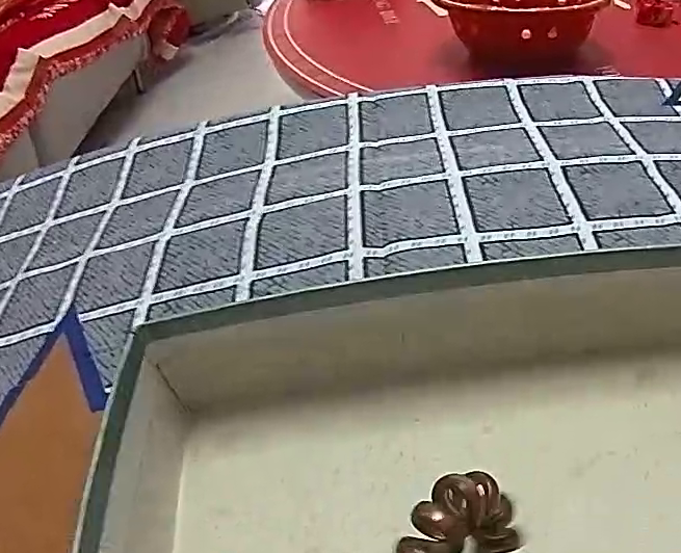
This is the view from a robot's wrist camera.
the surface at (495, 218) distance to camera - 22.5 cm
viewer distance to the surface at (198, 62) - 218.4 cm
which nearer the surface at (159, 149) or the surface at (43, 69) - The surface at (159, 149)
the surface at (673, 86)/the surface at (365, 266) closer to camera - The surface at (365, 266)
the surface at (417, 466) distance from viewpoint - 14.9 cm
dist the surface at (417, 466) to the surface at (365, 266) - 8.3 cm
